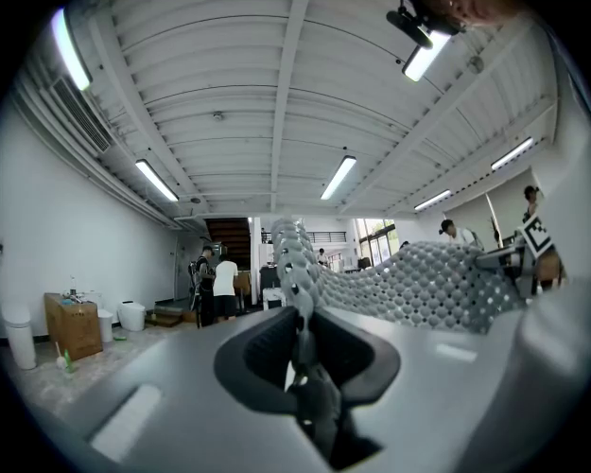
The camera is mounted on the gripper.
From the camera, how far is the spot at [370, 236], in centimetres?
Looks like 489.5 centimetres.

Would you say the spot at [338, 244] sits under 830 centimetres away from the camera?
yes

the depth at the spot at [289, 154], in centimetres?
The spot at [289, 154] sits about 202.8 centimetres away.

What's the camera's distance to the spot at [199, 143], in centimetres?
Maybe 157.6 centimetres.

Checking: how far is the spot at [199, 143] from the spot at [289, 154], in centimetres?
approx 132.2 centimetres

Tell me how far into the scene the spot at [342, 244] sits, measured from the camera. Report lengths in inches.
The camera is 205.1 inches from the spot at [342, 244].

